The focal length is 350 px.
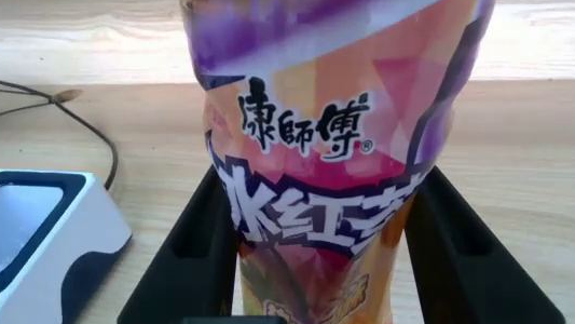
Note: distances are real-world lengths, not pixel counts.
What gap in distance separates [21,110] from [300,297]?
59.4cm

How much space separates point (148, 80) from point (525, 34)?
50.6 centimetres

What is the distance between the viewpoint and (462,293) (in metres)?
0.070

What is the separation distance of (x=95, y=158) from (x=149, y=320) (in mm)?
381

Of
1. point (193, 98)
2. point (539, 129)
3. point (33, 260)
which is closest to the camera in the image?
point (33, 260)

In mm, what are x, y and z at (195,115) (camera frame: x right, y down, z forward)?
(-114, -59, 443)

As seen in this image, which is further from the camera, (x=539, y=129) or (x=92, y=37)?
(x=92, y=37)

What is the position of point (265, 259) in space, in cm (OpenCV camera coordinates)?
(-0.5, 2.6, 9.1)

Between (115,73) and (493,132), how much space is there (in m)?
0.521

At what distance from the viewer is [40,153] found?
41.9 centimetres

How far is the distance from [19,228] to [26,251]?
25 mm

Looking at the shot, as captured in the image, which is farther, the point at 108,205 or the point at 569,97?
the point at 569,97

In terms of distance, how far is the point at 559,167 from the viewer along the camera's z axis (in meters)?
0.300

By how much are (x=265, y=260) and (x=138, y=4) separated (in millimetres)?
487

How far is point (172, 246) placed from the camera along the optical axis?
0.274ft

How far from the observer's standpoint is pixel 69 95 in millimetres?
541

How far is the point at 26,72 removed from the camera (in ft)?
1.894

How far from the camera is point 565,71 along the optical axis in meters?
0.411

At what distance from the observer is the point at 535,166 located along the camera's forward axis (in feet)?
0.997

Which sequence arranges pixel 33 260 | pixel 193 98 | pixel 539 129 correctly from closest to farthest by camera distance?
pixel 33 260 → pixel 539 129 → pixel 193 98

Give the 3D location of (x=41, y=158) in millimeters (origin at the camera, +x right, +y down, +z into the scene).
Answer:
(-285, -4, 410)

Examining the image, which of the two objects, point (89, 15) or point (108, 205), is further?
point (89, 15)

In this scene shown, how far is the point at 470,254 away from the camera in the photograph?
0.080m
